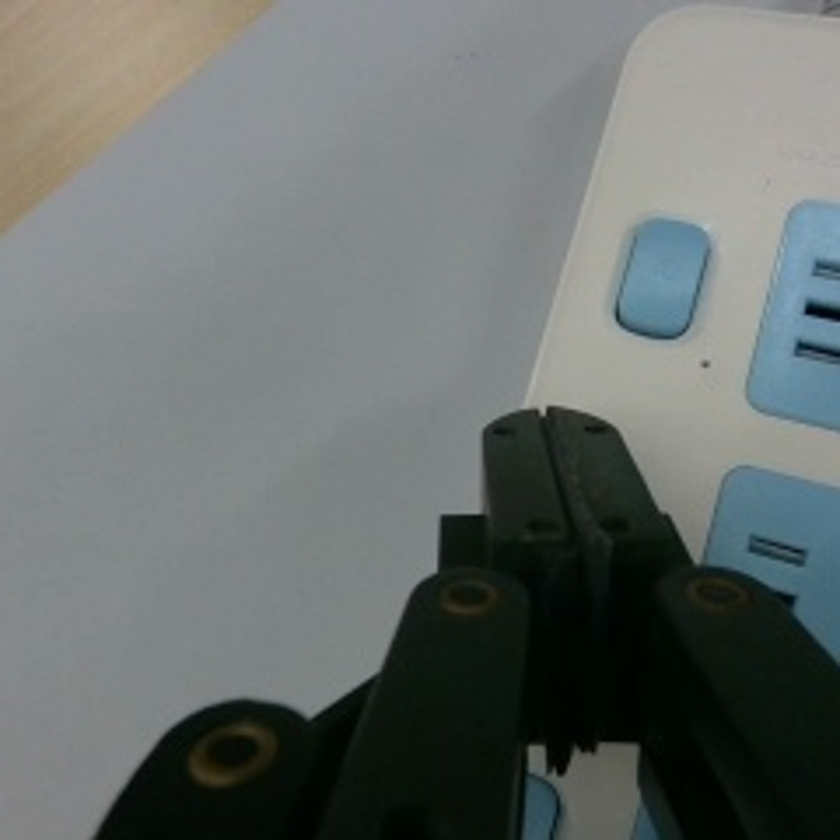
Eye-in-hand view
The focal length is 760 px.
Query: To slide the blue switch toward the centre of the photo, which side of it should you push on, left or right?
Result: right
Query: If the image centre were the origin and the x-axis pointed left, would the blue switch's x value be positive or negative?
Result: negative
